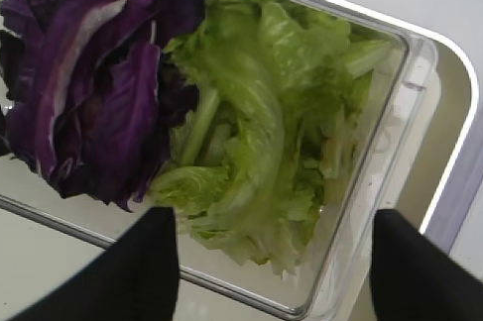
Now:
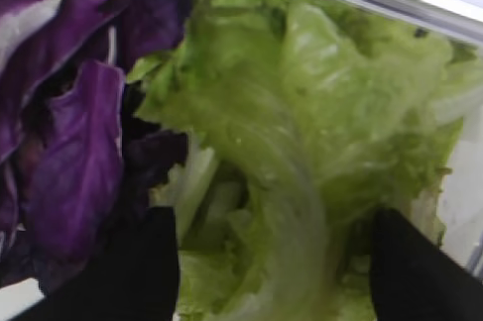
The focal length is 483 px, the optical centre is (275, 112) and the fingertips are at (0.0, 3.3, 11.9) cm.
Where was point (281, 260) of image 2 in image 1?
[258, 168]
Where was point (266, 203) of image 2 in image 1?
[248, 131]
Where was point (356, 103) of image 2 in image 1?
[298, 49]
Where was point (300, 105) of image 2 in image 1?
[268, 53]
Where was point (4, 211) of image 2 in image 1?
[71, 145]
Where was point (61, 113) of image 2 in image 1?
[118, 75]
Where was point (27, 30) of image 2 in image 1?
[104, 19]
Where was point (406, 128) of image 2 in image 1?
[325, 64]
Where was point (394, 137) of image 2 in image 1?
[317, 67]
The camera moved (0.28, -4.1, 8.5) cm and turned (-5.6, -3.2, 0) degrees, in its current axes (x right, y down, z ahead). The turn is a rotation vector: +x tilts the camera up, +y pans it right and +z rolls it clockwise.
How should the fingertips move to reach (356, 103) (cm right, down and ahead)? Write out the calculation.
In image 1: (298, 49)
Lens distortion: small
Corrected for the turn = (298, 49) rotated by (5.6, 3.2, 0) degrees = (326, 0)
Parallax in y = 0 - 103 = -103 px
Pixels from centre = 0 - 112 = -112 px
Depth = (focal length · move down - pixels from centre · move ahead) / parallax = (483 · (-4.1) - (-112) · 8.5) / (-103) = (-1980.3 - (-952)) / (-103) = -1028.3 / (-103) = 10.0 cm
Right of the camera = (x - centre x) · depth / focal length = (356 - 275) · 10.0 / 483 = 1.7 cm
Down from the camera = (y - centre y) · depth / focal length = (103 - 112) · 10.0 / 483 = -0.2 cm
From the fingertips = (right, down, depth) - fingertips = (1.7, -0.2, 10.0) - (0.0, 3.3, 11.9) = (1.7, -3.5, -1.9) cm
Is that point where the fingertips would close? no
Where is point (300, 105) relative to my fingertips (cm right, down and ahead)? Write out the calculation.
In image 1: (268, 53)
Lens distortion: small
Corrected for the turn = (268, 53) rotated by (5.6, 3.2, 0) degrees = (295, 4)
Parallax in y = 4 - 105 = -101 px
Pixels from centre = 4 - 112 = -108 px
Depth = (focal length · move down - pixels from centre · move ahead) / parallax = (483 · (-4.1) - (-108) · 8.5) / (-101) = (-1980.3 - (-918)) / (-101) = -1062.3 / (-101) = 10.5 cm
Right of the camera = (x - centre x) · depth / focal length = (300 - 275) · 10.5 / 483 = 0.5 cm
Down from the camera = (y - centre y) · depth / focal length = (105 - 112) · 10.5 / 483 = -0.2 cm
From the fingertips = (right, down, depth) - fingertips = (0.5, -0.2, 10.5) - (0.0, 3.3, 11.9) = (0.5, -3.5, -1.4) cm
Is that point where the fingertips would close? no
